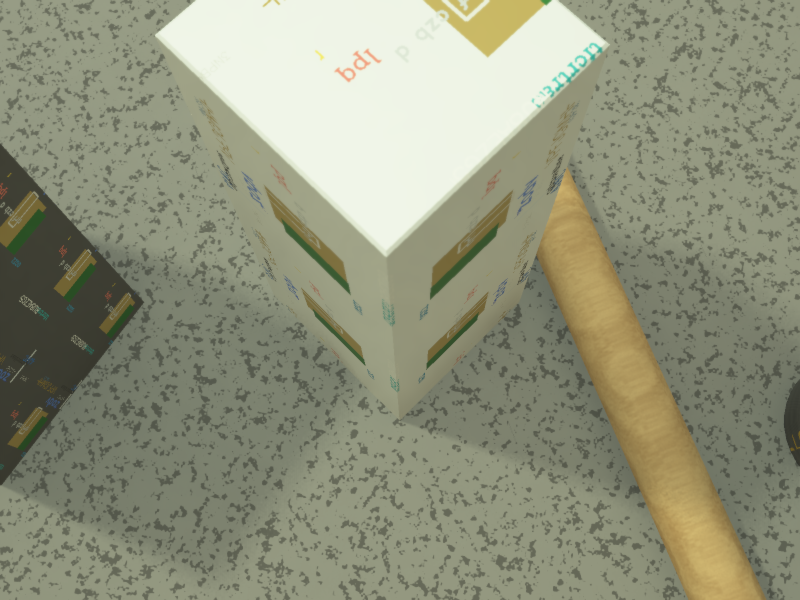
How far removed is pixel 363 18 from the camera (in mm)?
228

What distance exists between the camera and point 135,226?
433 mm

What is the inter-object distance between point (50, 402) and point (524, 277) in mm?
179

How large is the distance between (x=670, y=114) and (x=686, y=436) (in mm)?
137

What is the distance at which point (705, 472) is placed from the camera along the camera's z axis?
384mm

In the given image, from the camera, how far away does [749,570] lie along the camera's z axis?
0.37m

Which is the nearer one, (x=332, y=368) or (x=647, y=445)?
(x=647, y=445)

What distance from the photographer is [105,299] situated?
15.34 inches

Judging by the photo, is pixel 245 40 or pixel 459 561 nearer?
pixel 245 40

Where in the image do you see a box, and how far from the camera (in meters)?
(389, 160), 0.219 meters

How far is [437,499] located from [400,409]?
1.55 inches

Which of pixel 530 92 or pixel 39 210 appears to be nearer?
pixel 530 92

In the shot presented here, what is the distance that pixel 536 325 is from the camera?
42.0cm

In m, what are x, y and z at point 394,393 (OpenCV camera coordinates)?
(-0.002, 0.031, 0.362)

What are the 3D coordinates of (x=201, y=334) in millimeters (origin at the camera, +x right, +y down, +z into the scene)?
(-77, 13, 421)

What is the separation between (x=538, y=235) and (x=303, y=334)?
0.12 m

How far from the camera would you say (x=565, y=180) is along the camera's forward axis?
0.41m

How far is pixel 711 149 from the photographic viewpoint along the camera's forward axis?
0.44 metres
